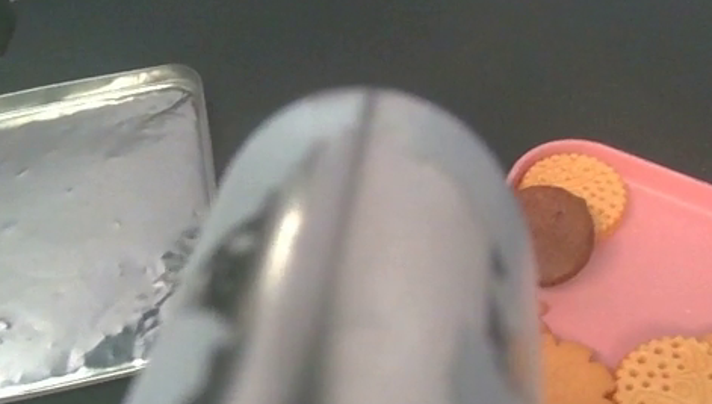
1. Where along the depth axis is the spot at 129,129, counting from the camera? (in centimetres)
The depth is 35.8 cm.
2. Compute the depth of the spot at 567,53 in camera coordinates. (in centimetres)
Estimated at 38.2 cm.
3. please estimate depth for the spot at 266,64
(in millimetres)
Depth: 391 mm.
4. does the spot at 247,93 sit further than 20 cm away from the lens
yes
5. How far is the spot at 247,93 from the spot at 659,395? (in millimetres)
The distance is about 258 mm.
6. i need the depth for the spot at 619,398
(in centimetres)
The camera is 24.4 cm from the spot at 619,398.
